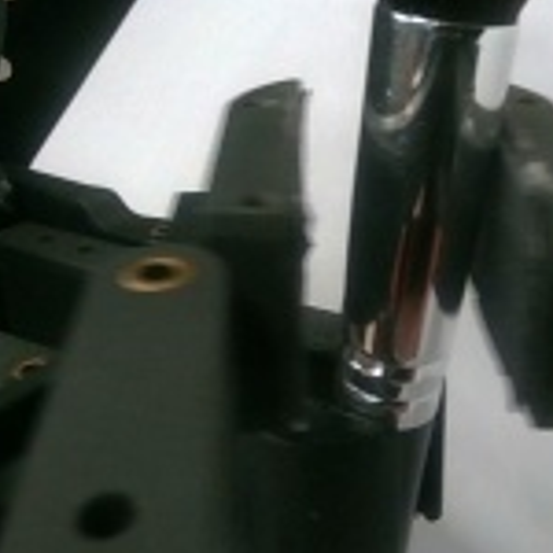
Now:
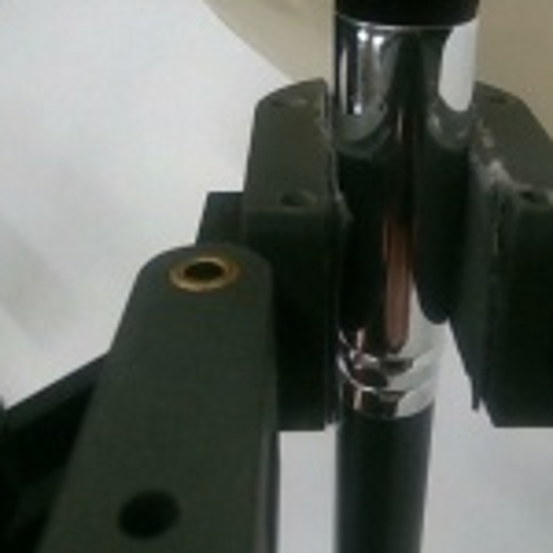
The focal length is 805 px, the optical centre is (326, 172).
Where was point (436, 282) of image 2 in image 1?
on the gripper
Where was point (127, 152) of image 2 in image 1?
out of view
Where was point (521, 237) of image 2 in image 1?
on the gripper
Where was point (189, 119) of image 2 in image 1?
out of view
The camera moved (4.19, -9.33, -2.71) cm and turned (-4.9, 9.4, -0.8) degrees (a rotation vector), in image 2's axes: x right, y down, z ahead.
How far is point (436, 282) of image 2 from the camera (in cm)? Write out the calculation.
In image 1: it moves with the camera, so can't triangulate
Depth ~ 9.4 cm
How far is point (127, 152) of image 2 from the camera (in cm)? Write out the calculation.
In image 1: out of view, so can't triangulate
Depth ~ 34.3 cm
